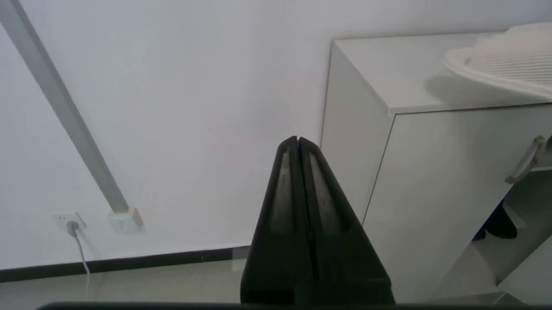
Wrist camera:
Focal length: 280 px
Input: Estimate the distance between the camera and the black slippers at 499,226. Roughly is fine. Write numbers in words.
Output: Seventy centimetres.
Input: Of the door handle at 527,159 and the spot at pixel 93,54, which is a longer way from the camera?
Output: The spot at pixel 93,54.
Input: How far does the spot at pixel 363,21 lie from the point of view of this shot? Roughly is fine. Write numbers in words.
Output: Fifty-six centimetres.
